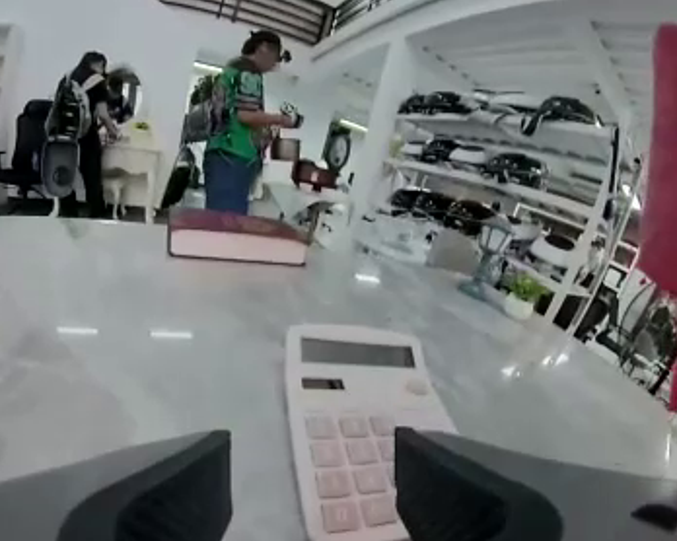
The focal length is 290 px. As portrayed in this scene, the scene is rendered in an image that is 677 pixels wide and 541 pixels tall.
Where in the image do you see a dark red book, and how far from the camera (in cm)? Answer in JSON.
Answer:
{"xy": [240, 238], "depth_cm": 41.8}

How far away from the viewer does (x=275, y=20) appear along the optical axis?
3728 millimetres

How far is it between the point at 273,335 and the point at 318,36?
5475 millimetres

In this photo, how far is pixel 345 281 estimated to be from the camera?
1.592 feet

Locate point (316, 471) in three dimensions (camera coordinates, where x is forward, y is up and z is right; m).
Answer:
(0.134, -0.106, -0.010)

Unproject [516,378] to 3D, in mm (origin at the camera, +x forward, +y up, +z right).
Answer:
(322, -130, 222)

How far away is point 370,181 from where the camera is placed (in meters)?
2.778

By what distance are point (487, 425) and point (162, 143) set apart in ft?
11.021

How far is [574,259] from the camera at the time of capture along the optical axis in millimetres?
1298

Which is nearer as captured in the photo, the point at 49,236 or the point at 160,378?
the point at 160,378

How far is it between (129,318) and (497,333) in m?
0.510

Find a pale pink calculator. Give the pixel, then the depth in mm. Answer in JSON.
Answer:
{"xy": [360, 429], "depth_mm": 166}

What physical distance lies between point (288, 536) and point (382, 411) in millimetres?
97

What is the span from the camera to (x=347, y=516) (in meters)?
0.115

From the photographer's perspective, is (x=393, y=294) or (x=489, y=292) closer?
(x=393, y=294)

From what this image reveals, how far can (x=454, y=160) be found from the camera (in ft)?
6.523

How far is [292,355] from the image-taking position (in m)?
0.197

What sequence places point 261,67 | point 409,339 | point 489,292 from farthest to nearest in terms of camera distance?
point 261,67 > point 489,292 > point 409,339

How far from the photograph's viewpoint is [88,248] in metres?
0.323
